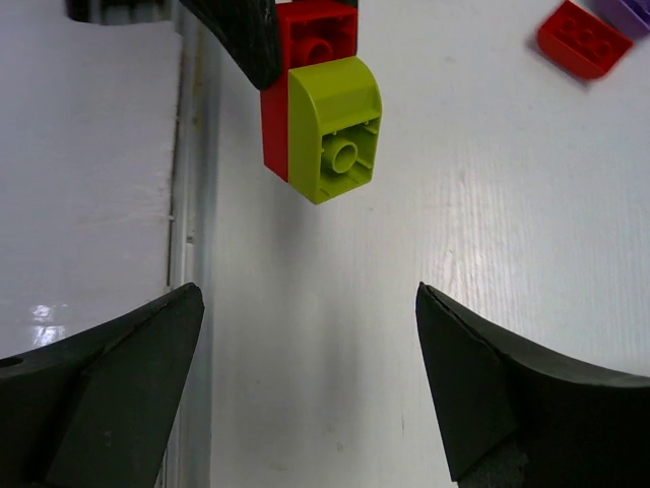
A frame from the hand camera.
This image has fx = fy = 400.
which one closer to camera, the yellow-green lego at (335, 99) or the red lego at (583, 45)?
yellow-green lego
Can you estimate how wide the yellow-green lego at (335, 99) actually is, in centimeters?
3.6
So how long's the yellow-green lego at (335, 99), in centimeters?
5.1
